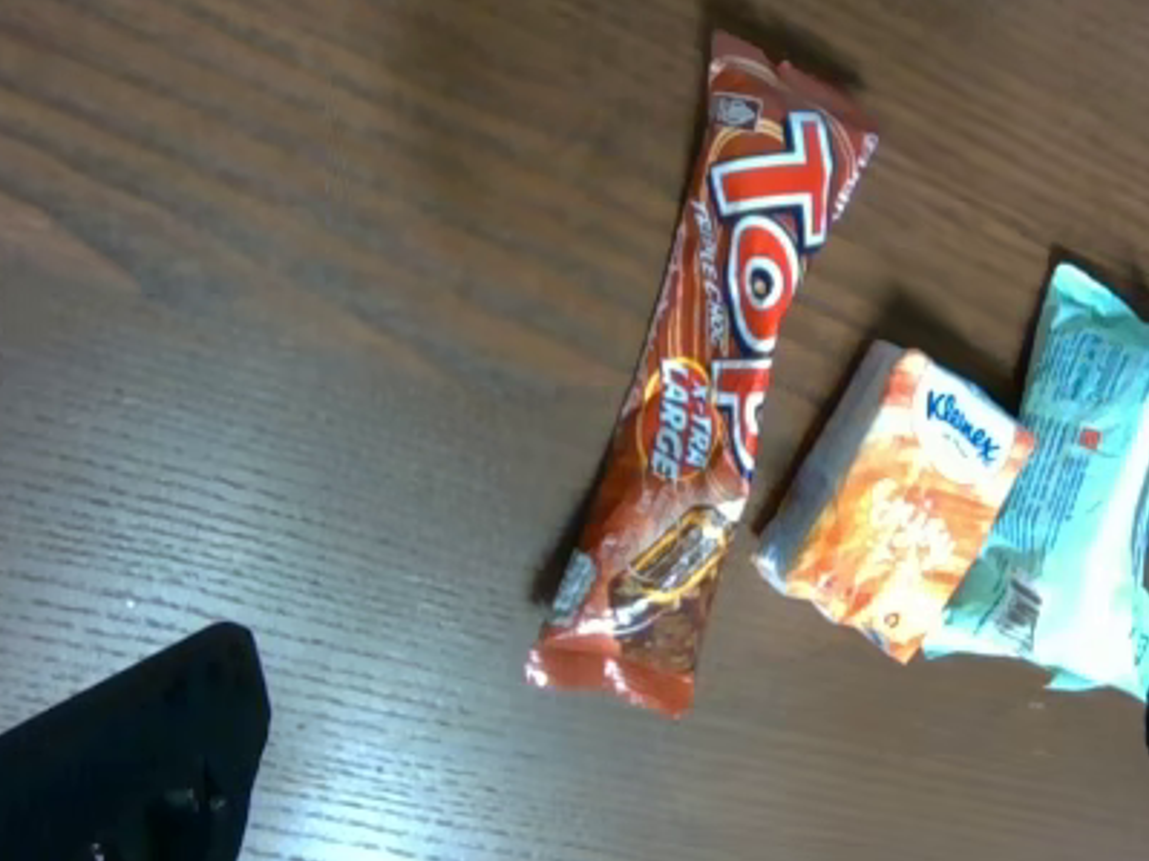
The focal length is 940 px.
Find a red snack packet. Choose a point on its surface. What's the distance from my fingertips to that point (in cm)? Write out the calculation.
Where the fingertips would meet: at (692, 684), depth ≈ 9.5 cm
Red snack packet: at (787, 148), depth ≈ 22.6 cm
Ahead = object depth - fingertip depth = 22.6 - 9.5 = 13.1 cm
Right of the fingertips ≈ 2.2 cm
Down from the fingertips ≈ -8.3 cm
Total distance = √(ahead² + right² + down²) = √(13.1² + 2.2² + (-8.3)²) = 15.7 cm
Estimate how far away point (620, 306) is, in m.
0.252
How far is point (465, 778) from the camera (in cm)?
25.8
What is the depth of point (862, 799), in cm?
29.7
